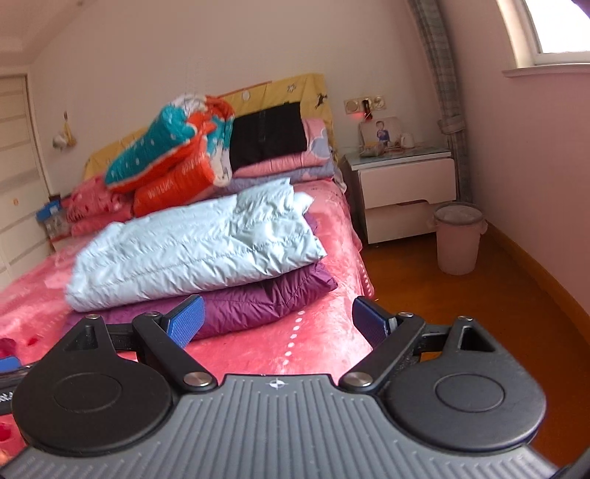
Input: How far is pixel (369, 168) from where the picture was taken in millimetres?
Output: 1152
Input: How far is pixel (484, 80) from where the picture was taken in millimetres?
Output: 795
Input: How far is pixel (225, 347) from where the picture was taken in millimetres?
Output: 342
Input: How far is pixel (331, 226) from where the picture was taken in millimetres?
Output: 691
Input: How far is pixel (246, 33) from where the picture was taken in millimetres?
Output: 1315
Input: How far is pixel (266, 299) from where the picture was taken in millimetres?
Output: 367
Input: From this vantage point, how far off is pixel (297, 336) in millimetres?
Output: 333
